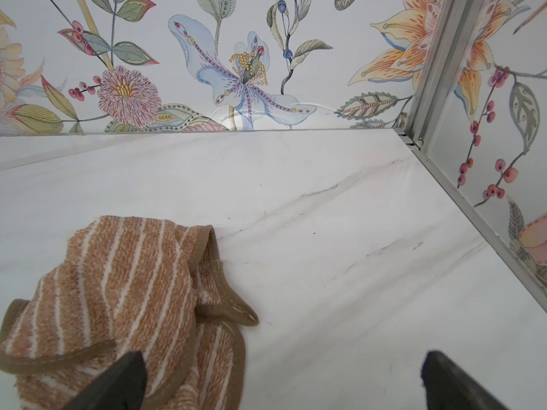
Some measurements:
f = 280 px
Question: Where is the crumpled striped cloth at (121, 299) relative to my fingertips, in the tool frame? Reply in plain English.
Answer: Move 8.9 centimetres to the left, 2.3 centimetres down and 5.5 centimetres forward.

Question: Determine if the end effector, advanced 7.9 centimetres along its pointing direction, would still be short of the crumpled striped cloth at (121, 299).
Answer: No.

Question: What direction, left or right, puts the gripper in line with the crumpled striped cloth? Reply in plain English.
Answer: Left, judging by the image.

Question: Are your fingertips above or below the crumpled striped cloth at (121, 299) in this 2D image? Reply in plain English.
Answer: In the 2D image, the fingertips are below the crumpled striped cloth at (121, 299).

